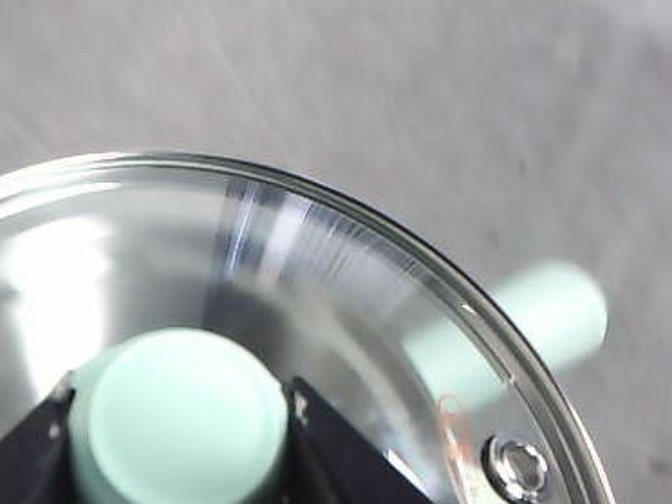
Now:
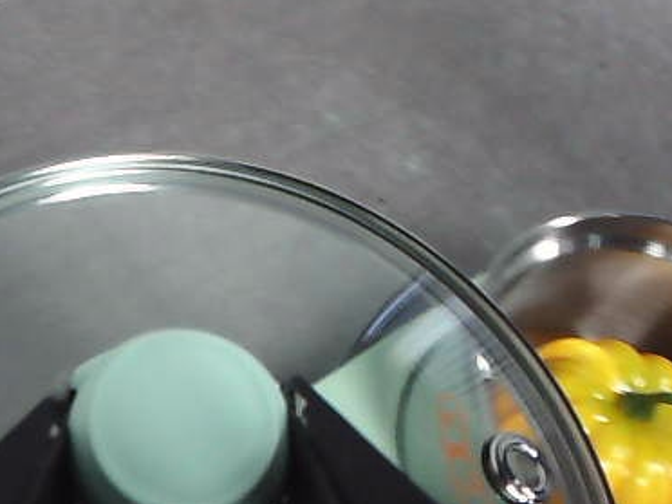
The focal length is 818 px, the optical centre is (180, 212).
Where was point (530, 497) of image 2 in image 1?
moved
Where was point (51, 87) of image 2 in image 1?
out of view
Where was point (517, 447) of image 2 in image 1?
moved
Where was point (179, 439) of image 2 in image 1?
moved
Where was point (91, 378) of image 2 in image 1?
moved
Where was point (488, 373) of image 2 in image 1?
moved
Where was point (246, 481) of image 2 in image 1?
moved
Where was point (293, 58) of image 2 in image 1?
out of view
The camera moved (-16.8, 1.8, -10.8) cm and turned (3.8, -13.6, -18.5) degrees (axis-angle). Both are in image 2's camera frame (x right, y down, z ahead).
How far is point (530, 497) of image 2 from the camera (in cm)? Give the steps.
In image 1: it moved, so can't triangulate
Estimated depth ~ 15.0 cm
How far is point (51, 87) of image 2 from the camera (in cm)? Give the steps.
In image 1: out of view, so can't triangulate
Estimated depth ~ 55.4 cm
